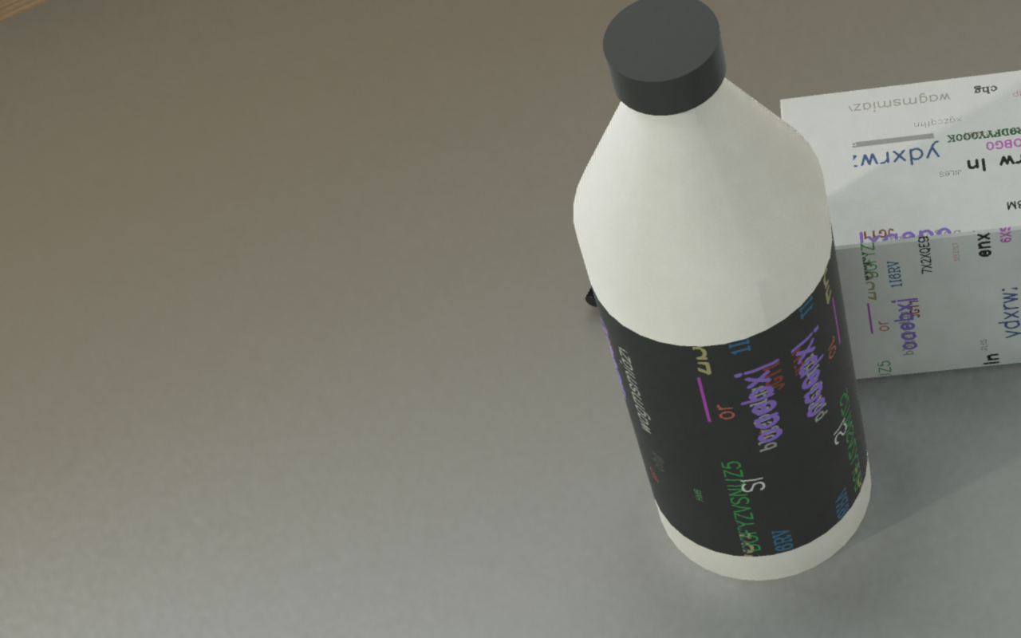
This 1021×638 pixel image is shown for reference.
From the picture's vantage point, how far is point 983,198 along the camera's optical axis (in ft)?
2.405

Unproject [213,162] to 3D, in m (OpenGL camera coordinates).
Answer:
(-0.113, 0.060, -0.909)

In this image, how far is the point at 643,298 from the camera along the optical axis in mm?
641

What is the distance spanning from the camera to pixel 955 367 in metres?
0.783

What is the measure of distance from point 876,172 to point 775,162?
125 mm

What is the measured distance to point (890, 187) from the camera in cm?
74.3

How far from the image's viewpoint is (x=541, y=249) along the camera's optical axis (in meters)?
0.851

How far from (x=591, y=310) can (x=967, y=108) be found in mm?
152

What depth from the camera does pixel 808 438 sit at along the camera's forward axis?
2.293ft

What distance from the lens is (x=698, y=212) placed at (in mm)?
624

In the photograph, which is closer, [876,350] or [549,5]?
[876,350]

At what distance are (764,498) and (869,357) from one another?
8.7cm

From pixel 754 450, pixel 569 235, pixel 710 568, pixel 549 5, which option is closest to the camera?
pixel 754 450

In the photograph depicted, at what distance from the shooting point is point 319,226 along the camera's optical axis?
87.9 cm

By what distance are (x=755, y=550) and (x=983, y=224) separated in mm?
122

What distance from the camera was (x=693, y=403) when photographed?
26.61 inches

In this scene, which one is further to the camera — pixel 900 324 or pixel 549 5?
pixel 549 5

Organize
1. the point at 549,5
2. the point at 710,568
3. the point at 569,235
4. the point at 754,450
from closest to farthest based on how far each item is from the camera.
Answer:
the point at 754,450
the point at 710,568
the point at 569,235
the point at 549,5

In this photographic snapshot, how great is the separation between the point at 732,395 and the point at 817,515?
0.258ft

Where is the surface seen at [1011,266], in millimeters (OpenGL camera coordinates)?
(156, 16, -739)

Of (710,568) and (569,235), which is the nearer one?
(710,568)

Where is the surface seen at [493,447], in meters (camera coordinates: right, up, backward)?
(-0.006, -0.043, -0.804)

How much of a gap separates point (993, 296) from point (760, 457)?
107mm
